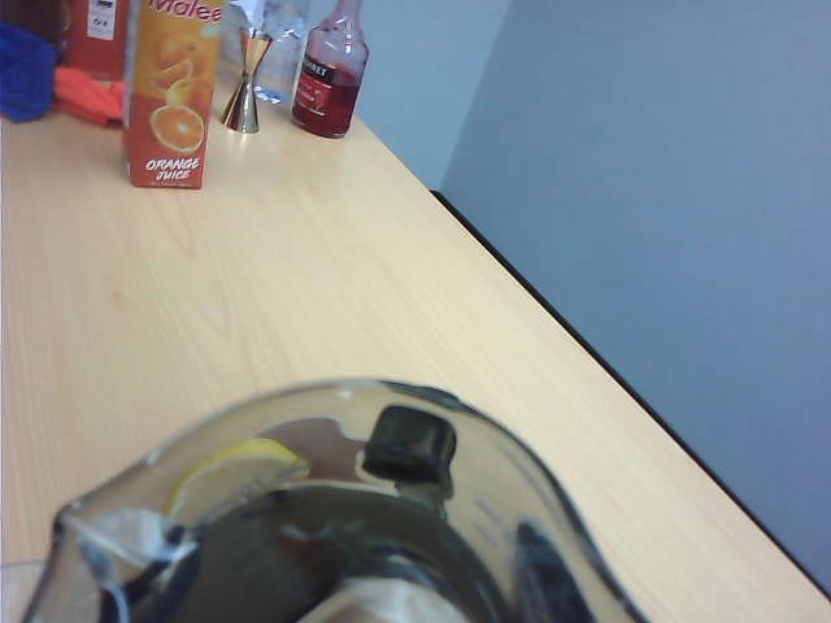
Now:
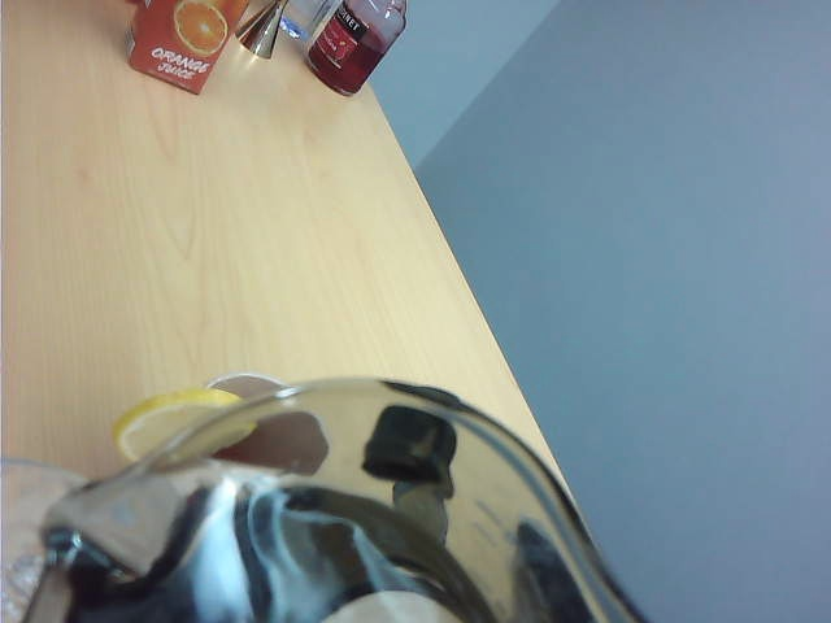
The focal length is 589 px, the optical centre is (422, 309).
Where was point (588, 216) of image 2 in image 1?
[624, 161]
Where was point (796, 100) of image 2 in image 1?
out of view
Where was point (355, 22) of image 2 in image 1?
[321, 68]
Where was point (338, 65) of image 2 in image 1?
[321, 113]
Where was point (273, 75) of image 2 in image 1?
[266, 145]
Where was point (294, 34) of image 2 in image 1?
[275, 100]
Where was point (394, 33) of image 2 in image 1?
[360, 63]
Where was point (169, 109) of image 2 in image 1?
[178, 210]
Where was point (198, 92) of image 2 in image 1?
[199, 186]
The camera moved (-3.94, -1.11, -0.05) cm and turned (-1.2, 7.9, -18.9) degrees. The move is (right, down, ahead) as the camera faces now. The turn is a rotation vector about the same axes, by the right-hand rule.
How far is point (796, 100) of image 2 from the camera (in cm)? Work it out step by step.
Match in image 1: out of view, so can't triangulate
Depth ≈ 144.3 cm
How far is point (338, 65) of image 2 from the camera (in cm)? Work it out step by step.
Match in image 1: (321, 113)
Lens distortion: small
Corrected for the turn = (321, 113) rotated by (1.2, -7.9, 18.9) degrees = (310, 58)
Shift in x = 310 − 338 = -28 px
Pixels from centre = 310 − 422 = -112 px
Depth = (focal length × move right − pixels from centre × move ahead) ÷ shift = (589 × (-3.94) − (-112) × (-0.05)) ÷ (-28) = (-2320.66 − 5.6) ÷ (-28) = -2326.26 ÷ (-28) = 83.1 cm
